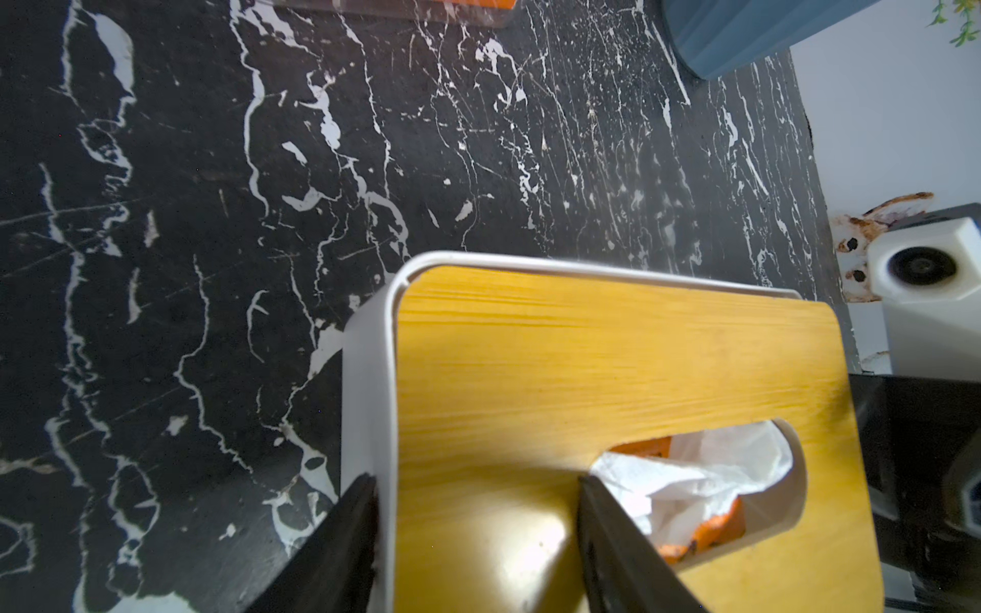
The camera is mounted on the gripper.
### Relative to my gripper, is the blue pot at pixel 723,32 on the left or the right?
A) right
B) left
A) right

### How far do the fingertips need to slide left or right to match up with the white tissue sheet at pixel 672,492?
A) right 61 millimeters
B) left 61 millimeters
A) right 61 millimeters

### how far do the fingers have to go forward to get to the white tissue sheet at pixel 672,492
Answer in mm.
8 millimeters.

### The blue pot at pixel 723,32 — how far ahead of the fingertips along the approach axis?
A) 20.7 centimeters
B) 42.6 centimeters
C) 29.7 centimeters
C) 29.7 centimeters

